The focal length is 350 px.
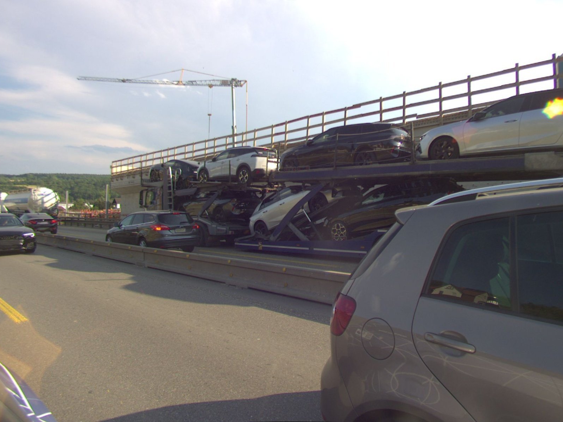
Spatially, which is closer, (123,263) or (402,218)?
(402,218)

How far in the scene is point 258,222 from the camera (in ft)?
49.3

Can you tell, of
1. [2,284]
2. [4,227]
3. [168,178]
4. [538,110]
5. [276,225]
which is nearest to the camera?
[538,110]

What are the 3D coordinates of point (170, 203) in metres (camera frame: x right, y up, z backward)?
(-4.96, 0.34, -15.90)

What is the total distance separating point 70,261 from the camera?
10996 mm

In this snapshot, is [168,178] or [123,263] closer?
[123,263]

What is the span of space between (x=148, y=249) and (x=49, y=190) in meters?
31.8

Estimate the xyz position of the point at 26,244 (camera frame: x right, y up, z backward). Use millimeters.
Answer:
(-9448, -1205, -13382)

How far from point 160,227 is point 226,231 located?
295cm

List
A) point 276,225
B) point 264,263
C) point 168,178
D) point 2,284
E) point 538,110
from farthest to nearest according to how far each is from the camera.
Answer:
point 168,178 → point 276,225 → point 264,263 → point 2,284 → point 538,110

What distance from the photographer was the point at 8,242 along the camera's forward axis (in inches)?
503

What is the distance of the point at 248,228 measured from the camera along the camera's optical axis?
13.3m

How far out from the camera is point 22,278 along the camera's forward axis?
8212mm

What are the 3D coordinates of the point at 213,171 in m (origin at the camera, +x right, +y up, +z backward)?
(-2.72, 1.55, -14.28)

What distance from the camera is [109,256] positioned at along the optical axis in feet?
36.3

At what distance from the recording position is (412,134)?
29.5 ft

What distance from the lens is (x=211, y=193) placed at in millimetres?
14014

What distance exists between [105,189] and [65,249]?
31225mm

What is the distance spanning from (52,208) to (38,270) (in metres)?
30.0

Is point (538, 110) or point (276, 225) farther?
point (276, 225)

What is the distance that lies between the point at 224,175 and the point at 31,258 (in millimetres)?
6854

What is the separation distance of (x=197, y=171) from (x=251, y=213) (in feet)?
12.4

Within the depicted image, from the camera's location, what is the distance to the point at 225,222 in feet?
44.8
